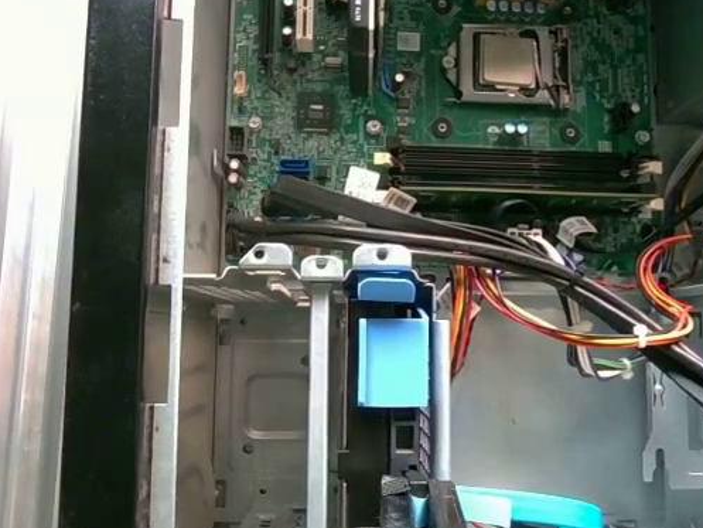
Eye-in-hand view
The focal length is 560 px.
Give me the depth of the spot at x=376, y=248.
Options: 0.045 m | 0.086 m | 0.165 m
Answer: 0.165 m
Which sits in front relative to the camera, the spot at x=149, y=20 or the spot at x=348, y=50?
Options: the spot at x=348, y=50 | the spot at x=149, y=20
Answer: the spot at x=149, y=20
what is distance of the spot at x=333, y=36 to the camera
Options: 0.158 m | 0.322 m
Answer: 0.322 m
